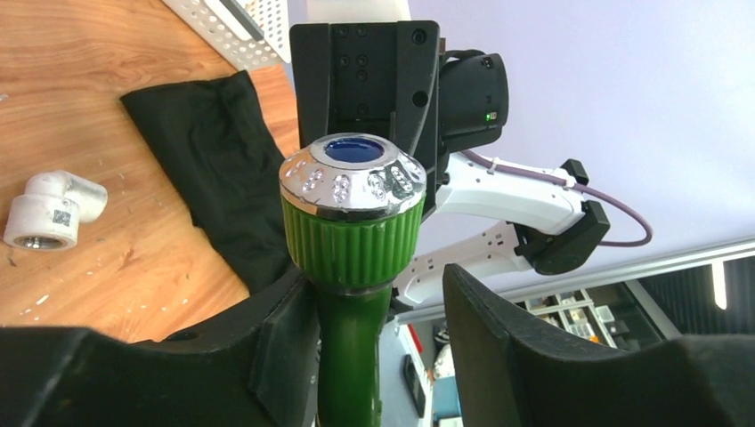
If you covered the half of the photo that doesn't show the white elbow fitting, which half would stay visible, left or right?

left

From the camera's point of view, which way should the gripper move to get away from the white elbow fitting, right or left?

right

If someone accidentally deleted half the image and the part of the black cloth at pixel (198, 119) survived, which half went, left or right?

right

